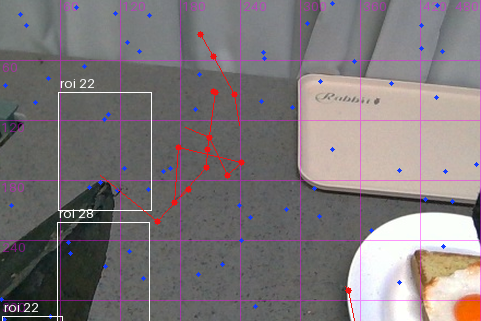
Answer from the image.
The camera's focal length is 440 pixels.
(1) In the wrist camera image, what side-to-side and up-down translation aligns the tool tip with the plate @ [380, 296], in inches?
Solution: About 4.0 inches to the right and 10.0 inches down.
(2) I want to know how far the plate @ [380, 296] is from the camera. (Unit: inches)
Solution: 14.7 inches or so.
